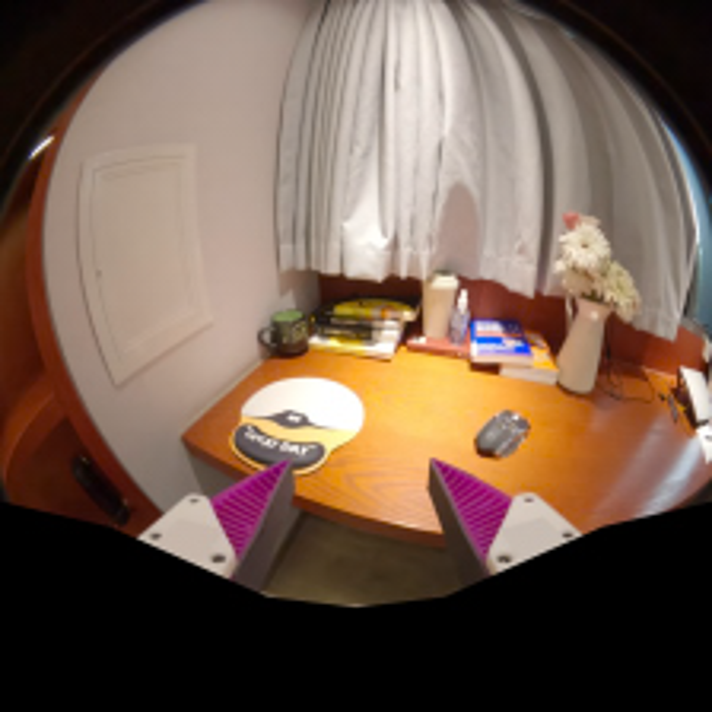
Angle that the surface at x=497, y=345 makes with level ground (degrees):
7 degrees
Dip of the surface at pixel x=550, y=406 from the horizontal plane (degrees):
0 degrees
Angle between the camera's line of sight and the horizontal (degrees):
29 degrees
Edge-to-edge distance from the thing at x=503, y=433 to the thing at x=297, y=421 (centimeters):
19.3 cm
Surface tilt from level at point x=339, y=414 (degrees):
1 degree
